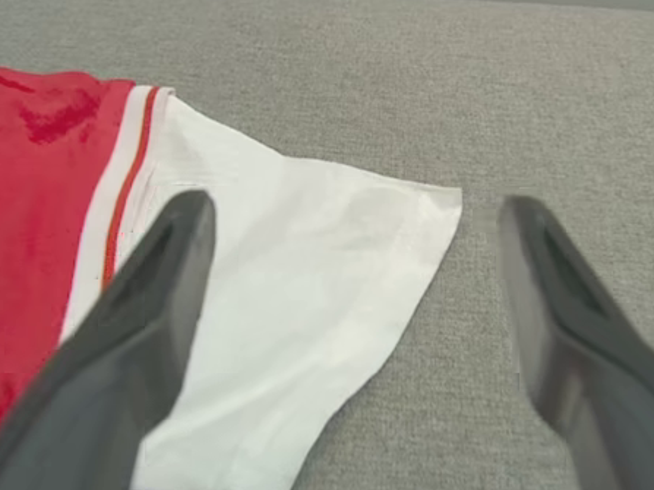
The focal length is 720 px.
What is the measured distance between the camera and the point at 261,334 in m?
0.222

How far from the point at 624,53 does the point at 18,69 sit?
29.0cm

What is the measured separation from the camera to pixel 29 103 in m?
0.277

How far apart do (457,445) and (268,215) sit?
99 millimetres

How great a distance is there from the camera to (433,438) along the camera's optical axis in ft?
0.685

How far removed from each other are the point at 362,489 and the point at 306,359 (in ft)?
0.127

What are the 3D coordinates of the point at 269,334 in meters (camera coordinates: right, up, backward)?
(-0.017, -0.027, -0.222)

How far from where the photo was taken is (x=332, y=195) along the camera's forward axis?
26.1 cm

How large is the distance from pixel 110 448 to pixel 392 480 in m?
0.139

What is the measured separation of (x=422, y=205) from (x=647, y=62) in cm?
17.9

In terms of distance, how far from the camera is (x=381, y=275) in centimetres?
23.8

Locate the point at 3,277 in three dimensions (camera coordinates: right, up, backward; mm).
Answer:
(-101, -10, -227)

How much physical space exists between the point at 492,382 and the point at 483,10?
250mm

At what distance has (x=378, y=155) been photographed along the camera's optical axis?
0.938 feet

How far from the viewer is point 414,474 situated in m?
0.202

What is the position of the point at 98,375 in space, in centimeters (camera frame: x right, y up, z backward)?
(-2.4, -1.3, -7.7)

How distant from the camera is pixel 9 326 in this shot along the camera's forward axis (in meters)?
0.215

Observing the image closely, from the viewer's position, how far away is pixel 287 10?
379mm
